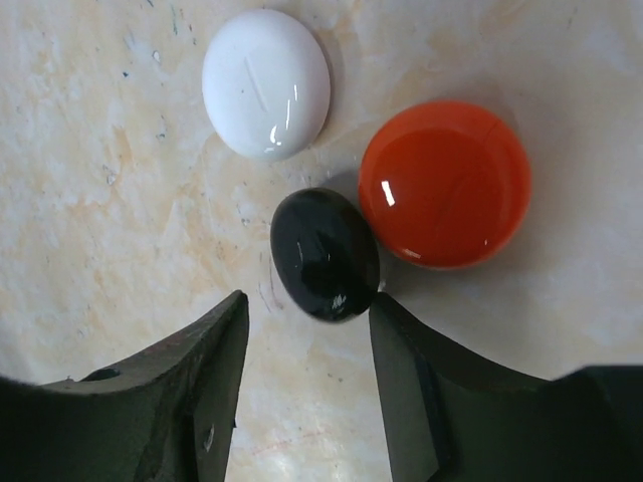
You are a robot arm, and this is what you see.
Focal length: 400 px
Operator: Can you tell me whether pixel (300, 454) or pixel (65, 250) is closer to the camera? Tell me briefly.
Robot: pixel (300, 454)
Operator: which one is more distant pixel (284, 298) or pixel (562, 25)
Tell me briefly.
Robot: Pixel (284, 298) is further.
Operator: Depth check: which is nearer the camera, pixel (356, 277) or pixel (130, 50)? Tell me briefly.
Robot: That's pixel (356, 277).
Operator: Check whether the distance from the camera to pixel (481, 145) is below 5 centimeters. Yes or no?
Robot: no
